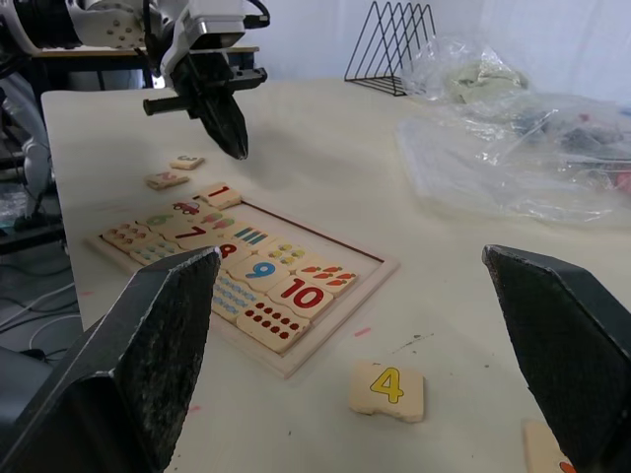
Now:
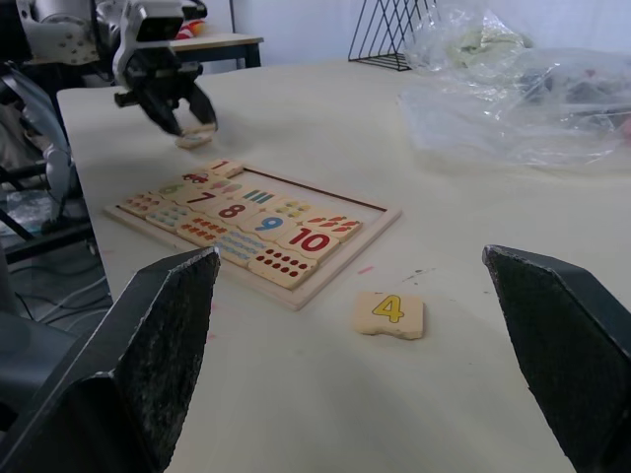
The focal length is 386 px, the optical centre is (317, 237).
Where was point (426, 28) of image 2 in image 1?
[425, 57]
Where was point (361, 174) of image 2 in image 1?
[357, 215]
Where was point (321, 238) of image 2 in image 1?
[315, 293]
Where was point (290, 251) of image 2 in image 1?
[281, 307]
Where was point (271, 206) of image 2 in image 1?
[264, 248]
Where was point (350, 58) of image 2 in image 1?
[346, 78]
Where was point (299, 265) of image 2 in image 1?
[290, 325]
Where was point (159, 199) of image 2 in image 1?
[145, 231]
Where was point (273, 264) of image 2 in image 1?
[263, 322]
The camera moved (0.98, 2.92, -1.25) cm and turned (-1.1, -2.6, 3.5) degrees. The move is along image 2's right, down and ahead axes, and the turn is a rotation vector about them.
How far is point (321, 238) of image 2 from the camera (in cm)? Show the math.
In image 1: (315, 293)
Lens distortion: small
Without the rotation = (315, 293) rotated by (1.1, 2.6, -3.5) degrees = (336, 285)
Disparity in y = 285 − 238 = 47 px
Pixels from centre = 285 − 237 = 48 px
Depth = (focal length × move down − pixels from centre × move ahead) ÷ disparity = (386 × 2.92 − 48 × (-1.25)) ÷ 47 = (1127.12 − (-60)) ÷ 47 = 1187.12 ÷ 47 = 25.3 cm
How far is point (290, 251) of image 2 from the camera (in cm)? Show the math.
In image 1: (281, 307)
Lens distortion: small
Without the rotation = (281, 307) rotated by (1.1, 2.6, -3.5) degrees = (303, 301)
Disparity in y = 301 − 251 = 50 px
Pixels from centre = 301 − 237 = 64 px
Depth = (focal length × move down − pixels from centre × move ahead) ÷ disparity = (386 × 2.92 − 64 × (-1.25)) ÷ 50 = (1127.12 − (-80)) ÷ 50 = 1207.12 ÷ 50 = 24.1 cm
